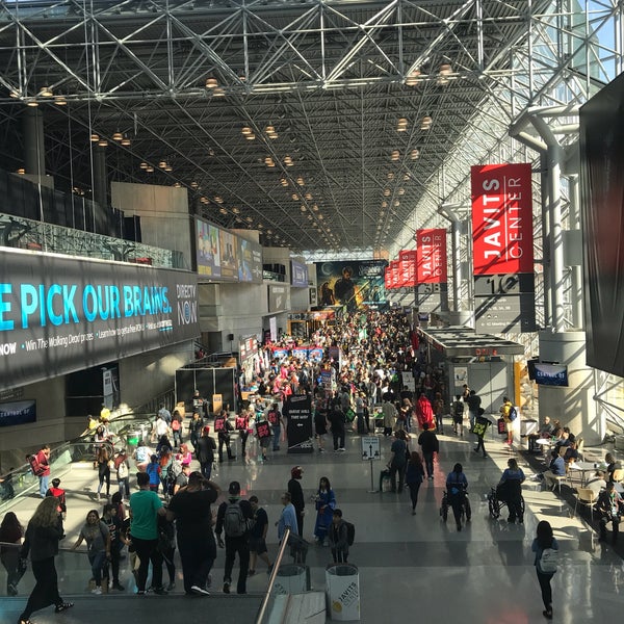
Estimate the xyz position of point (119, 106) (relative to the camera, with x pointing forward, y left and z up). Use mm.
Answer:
(28312, 7731, 8231)

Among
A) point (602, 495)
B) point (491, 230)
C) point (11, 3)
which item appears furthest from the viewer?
point (11, 3)

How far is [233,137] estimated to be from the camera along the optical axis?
1462 inches

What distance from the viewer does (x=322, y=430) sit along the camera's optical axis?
56.7 ft

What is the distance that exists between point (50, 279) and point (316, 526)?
21.4 ft

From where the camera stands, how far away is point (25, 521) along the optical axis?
1152 centimetres

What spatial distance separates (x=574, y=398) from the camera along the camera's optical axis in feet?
58.3

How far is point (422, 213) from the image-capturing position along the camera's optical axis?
68688mm

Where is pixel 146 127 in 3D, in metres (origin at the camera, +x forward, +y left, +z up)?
(31.23, 7.33, 8.16)

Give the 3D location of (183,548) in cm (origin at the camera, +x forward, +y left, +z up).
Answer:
(608, 111, -204)

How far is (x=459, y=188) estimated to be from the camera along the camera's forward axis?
146ft

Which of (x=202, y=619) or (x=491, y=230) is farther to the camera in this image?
(x=491, y=230)

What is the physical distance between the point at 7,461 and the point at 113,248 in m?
8.77

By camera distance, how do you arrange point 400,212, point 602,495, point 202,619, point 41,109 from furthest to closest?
point 400,212 → point 41,109 → point 602,495 → point 202,619

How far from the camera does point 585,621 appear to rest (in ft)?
24.6

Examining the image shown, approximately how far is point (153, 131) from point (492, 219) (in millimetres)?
20533

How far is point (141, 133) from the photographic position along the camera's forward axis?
1379 inches

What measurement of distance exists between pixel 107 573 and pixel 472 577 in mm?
4382

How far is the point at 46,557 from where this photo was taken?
5.84m

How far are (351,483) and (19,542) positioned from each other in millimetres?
6821

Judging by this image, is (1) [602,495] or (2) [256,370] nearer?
(1) [602,495]

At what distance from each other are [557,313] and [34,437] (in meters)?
15.5

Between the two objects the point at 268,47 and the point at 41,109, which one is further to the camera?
the point at 41,109
